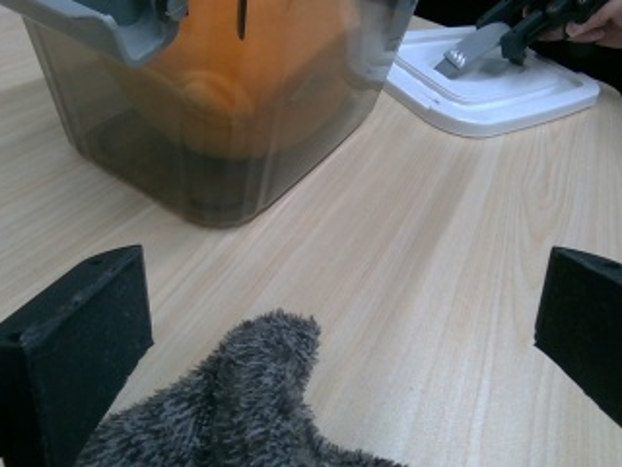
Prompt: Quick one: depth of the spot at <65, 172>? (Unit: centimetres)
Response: I'd say 22.8 centimetres.

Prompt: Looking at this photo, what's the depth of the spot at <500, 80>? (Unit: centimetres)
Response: I'd say 39.8 centimetres.

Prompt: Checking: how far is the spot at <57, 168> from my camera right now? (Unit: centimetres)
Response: About 22.9 centimetres from the camera.

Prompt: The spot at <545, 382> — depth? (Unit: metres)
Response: The spot at <545, 382> sits about 0.190 metres away.

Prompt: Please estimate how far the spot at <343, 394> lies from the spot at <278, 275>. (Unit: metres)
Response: Estimated: 0.064 metres.

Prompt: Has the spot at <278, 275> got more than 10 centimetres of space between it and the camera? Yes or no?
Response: yes

